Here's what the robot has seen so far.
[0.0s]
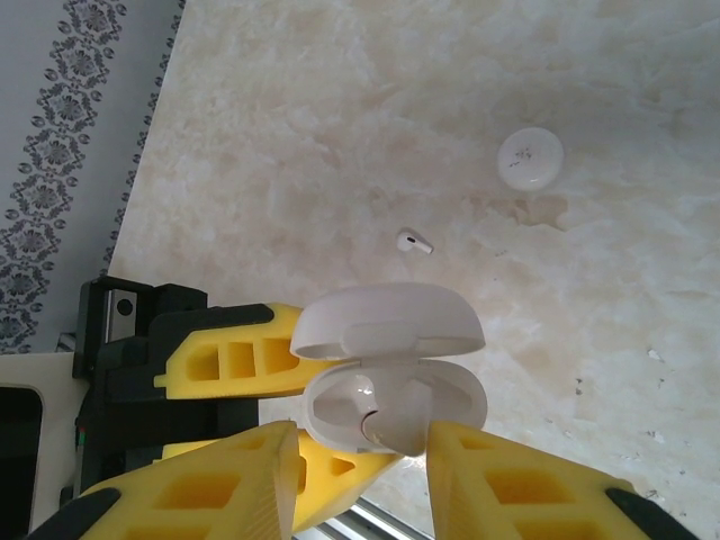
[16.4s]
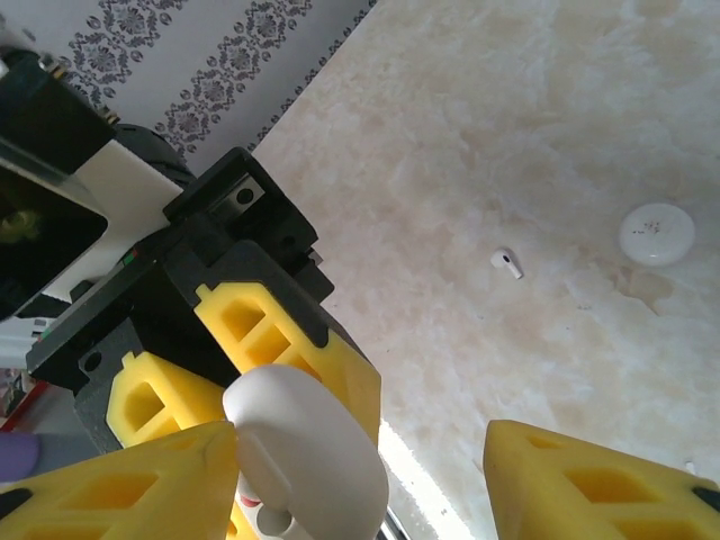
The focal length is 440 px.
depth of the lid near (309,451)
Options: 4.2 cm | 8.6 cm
8.6 cm
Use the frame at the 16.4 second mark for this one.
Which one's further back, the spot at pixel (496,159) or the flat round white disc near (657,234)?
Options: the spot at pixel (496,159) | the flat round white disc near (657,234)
the spot at pixel (496,159)
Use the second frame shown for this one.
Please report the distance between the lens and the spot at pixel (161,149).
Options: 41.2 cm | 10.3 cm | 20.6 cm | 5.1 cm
20.6 cm
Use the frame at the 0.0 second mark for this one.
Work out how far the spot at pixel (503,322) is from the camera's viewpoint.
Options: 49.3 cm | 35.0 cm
35.0 cm
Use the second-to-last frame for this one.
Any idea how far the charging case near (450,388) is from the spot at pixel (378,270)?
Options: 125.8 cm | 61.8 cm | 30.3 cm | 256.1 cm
30.3 cm
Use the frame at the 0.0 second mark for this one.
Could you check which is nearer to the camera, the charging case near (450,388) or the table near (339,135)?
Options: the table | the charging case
the charging case
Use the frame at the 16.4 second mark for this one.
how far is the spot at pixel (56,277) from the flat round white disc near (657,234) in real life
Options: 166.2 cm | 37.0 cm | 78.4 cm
37.0 cm
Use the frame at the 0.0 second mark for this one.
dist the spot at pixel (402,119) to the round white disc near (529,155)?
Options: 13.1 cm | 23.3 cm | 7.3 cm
13.1 cm
